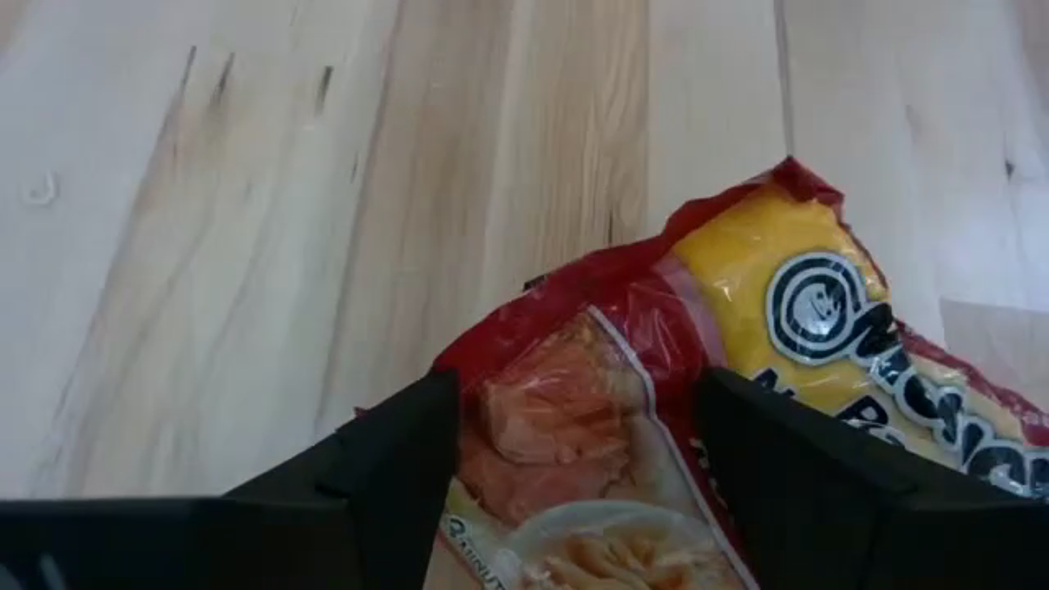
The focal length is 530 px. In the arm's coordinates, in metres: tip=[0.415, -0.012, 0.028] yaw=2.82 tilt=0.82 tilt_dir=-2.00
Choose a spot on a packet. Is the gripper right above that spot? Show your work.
Packet: pixel (564, 402)
Going straight down, the gripper lands at: (579, 392)
Gap right in the image ≈ -0.005 m
Gap up in the image ≈ -0.006 m
Image right, in the arm's axes = (cos(yaw), sin(yaw)) = (cos(2.82), sin(2.82)) = (-0.949, 0.316)
Image up, in the arm's axes = (-sin(yaw), cos(yaw)) = (-0.316, -0.949)
Move = gap right × image right + gap up × image up = -0.005 × (-0.949, 0.316) + (-0.006) × (-0.316, -0.949) = (0.007, 0.004) m
Target = tip + move = (0.415, -0.012) + (0.007, 0.004) = (0.422, -0.008) m
Length of the move = √(0.007² + 0.004²) = 0.008 m
Lined up (within 0.02 m)? 0.008 < 0.02, so yes
